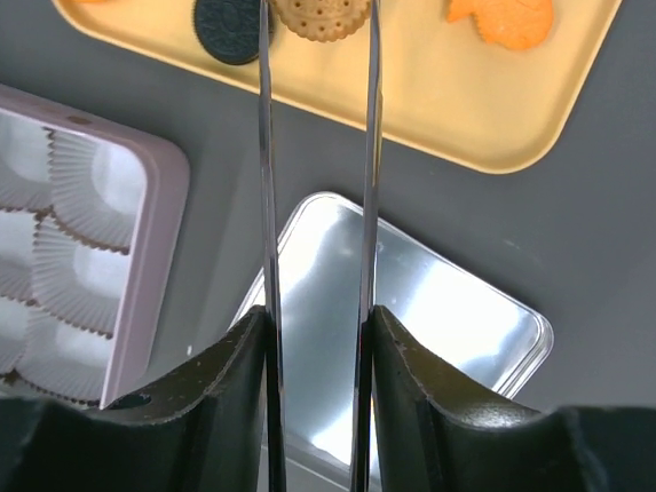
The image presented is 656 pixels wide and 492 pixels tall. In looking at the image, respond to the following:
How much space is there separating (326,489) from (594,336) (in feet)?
0.73

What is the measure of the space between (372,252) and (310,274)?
4.4 centimetres

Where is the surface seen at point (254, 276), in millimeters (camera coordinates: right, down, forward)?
(-49, 20, 303)

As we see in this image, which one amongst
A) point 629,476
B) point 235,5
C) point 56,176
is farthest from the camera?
point 56,176

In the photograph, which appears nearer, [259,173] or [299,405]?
[259,173]

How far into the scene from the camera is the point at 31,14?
275 mm

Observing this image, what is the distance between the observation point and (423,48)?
0.841 feet

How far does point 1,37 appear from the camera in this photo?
0.28 m

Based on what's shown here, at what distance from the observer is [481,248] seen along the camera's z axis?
0.28 metres

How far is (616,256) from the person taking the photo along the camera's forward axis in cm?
27.5

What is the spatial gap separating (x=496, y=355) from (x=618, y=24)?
0.684 ft

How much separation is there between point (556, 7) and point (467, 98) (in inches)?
2.58

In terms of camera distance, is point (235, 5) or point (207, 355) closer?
point (207, 355)

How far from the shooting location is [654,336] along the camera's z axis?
11.22 inches

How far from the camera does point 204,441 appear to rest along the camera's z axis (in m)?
0.06

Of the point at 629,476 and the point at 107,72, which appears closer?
the point at 629,476

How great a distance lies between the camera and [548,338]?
28.7 centimetres

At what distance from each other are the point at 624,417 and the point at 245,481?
83 mm

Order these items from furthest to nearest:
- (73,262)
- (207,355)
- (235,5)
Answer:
(73,262) → (235,5) → (207,355)

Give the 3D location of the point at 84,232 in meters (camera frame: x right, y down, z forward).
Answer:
(-0.148, -0.008, 0.272)

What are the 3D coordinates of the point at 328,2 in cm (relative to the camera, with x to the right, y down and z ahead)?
(0.0, -10.9, 20.1)

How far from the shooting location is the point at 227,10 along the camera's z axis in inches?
9.90

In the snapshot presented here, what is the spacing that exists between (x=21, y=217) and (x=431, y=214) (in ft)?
0.85
